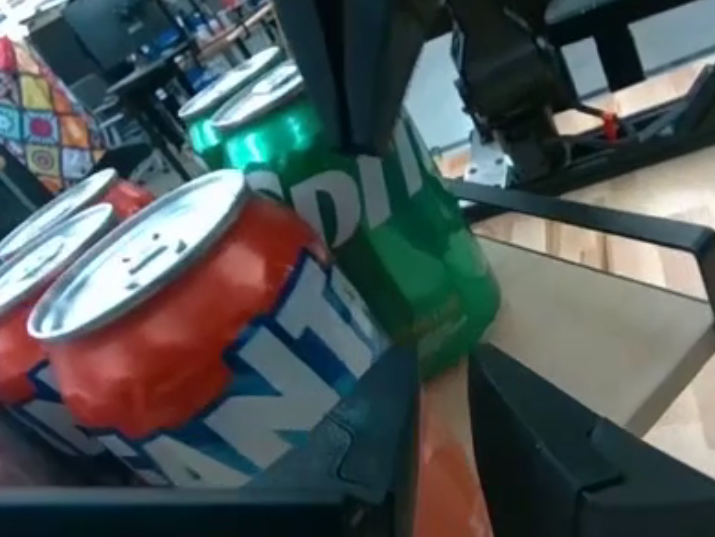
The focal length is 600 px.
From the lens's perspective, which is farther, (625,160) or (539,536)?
(625,160)

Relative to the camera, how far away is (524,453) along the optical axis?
73 mm

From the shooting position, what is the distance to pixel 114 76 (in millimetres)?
4041

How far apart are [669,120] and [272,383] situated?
1.630 ft

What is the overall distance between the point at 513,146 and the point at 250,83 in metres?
0.38

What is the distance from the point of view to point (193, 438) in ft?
0.38

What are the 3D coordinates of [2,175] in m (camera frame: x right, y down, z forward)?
(-2.278, -0.597, 3.926)

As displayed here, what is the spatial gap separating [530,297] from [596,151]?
0.36 meters

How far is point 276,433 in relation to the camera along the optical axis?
11.9 centimetres

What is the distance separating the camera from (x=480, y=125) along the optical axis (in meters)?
0.55

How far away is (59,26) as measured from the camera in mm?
3896

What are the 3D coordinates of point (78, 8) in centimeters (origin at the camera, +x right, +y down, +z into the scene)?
(-175.6, -163.8, 380.6)

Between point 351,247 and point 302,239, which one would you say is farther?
point 351,247

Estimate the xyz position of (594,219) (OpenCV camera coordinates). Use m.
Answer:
(0.082, -0.017, 0.200)

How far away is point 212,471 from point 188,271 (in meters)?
0.04

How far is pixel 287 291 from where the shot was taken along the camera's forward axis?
0.12m

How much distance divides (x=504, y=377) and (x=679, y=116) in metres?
0.49

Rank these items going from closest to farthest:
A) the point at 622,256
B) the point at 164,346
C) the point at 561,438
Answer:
the point at 561,438, the point at 164,346, the point at 622,256

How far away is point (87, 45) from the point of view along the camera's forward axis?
3.90m

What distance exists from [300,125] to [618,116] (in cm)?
45.2

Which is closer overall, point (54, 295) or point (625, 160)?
point (54, 295)

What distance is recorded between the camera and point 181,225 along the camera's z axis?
128mm

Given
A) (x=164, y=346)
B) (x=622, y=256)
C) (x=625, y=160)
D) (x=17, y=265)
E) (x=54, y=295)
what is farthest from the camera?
(x=625, y=160)
